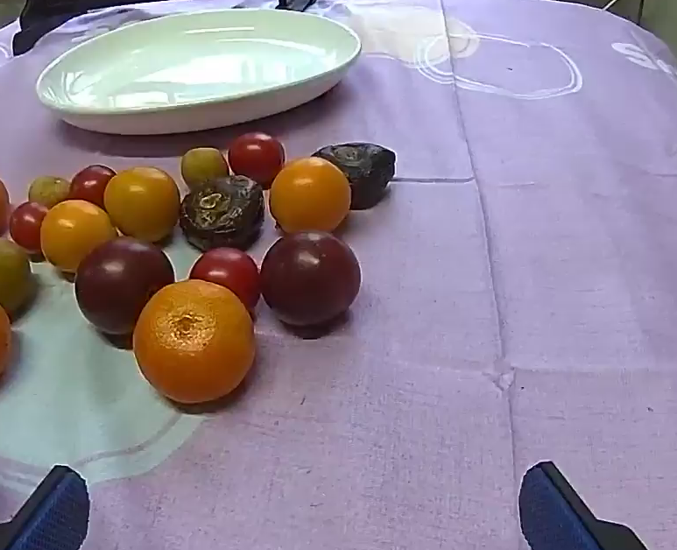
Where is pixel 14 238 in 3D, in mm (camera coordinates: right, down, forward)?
(-167, -22, 244)

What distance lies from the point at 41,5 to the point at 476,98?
22.30 inches

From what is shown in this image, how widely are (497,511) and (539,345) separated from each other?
0.252 ft

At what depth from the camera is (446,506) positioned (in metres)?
0.157

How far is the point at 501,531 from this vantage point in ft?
0.490

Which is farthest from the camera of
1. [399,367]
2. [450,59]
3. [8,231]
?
[450,59]

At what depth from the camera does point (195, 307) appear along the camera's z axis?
0.585 ft

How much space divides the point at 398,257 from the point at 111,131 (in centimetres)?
20.3

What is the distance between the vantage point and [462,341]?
210 mm

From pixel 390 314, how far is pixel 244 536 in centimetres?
10.8

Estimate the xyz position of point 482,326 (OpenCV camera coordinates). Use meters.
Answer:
(0.059, 0.020, 0.216)

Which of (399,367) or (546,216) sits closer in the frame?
(399,367)

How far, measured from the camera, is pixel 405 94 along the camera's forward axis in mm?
387

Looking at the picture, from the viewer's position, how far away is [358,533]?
151mm

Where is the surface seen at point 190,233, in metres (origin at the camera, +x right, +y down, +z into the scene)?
(-0.069, -0.020, 0.246)

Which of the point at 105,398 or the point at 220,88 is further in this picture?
the point at 220,88

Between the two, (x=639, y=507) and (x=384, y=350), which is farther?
(x=384, y=350)

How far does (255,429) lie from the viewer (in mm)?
179

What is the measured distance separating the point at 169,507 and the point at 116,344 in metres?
0.079

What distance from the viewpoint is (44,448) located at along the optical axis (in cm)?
16.7

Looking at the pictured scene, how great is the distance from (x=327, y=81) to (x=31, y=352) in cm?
24.3

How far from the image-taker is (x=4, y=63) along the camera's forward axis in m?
0.511

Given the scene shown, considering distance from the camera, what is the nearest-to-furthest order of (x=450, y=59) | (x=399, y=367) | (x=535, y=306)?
(x=399, y=367)
(x=535, y=306)
(x=450, y=59)
